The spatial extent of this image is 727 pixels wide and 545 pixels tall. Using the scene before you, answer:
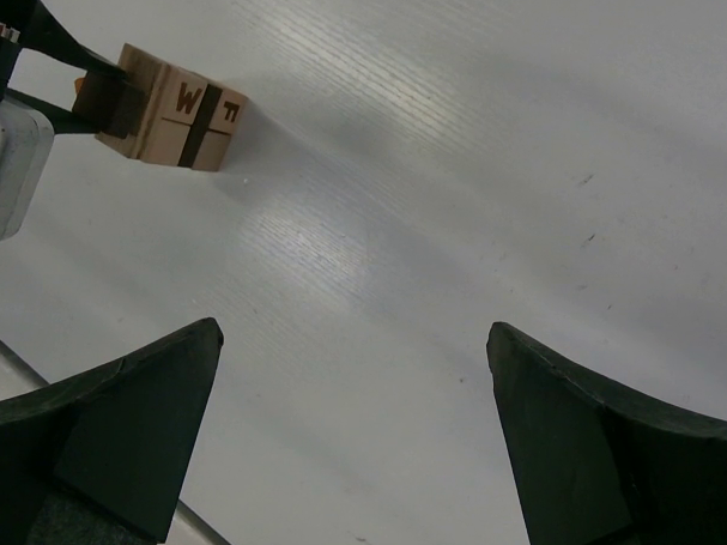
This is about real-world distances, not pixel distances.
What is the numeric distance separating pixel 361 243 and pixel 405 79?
0.372ft

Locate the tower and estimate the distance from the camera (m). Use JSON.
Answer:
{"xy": [174, 119], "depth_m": 0.294}

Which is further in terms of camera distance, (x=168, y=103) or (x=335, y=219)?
(x=335, y=219)

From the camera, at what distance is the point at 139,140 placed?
277 mm

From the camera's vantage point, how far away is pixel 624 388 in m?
0.091

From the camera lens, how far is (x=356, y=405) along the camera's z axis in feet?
1.149

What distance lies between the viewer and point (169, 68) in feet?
0.886

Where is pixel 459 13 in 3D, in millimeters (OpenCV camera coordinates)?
(60, -162, 292)

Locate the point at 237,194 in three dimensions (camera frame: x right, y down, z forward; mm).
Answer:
(-96, -59, 360)

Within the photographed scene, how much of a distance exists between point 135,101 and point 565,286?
0.280m

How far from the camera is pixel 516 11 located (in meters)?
0.281

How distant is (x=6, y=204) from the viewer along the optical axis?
127 mm

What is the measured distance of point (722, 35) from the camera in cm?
25.0

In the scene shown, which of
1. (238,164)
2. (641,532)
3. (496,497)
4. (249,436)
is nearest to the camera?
(641,532)

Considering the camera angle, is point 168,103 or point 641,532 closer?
point 641,532

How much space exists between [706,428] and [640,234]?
0.242 meters

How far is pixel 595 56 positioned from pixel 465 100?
78 millimetres

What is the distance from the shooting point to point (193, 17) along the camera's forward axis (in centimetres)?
35.2
